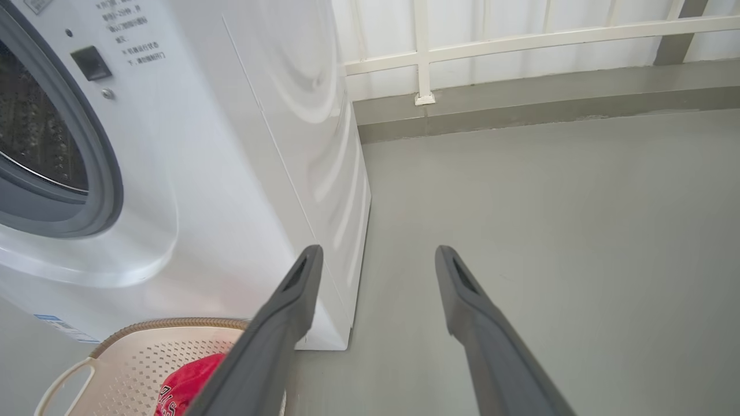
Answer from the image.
Prompt: How much more distant than the spot at pixel (155, 264) is the basket seen at (144, 352)? Answer in a sentence.
Response: Depth-wise, the basket seen at (144, 352) exceeds the spot at pixel (155, 264) by 0.091 m.

Prompt: Judging from the image, how far is the blue label seen at (64, 328) from the basket seen at (144, 352)? Answer in a sentence.
Response: distance from the blue label seen at (64, 328) to the basket seen at (144, 352) is roughly 0.235 m

Prompt: Where along the depth axis is the spot at pixel (198, 343), counting from the camera? Answer in a sentence.
Response: The scene depth at the spot at pixel (198, 343) is 0.437 m.

Prompt: Judging from the image, how far is the spot at pixel (227, 26) from the spot at pixel (301, 144)? Answer in a sentence.
Response: Measured point to point, the spot at pixel (227, 26) and the spot at pixel (301, 144) are 0.139 m apart.

Prompt: What's the depth of the spot at pixel (301, 144) in this frame? Tell me briefly.
Response: The depth of the spot at pixel (301, 144) is 0.328 m.

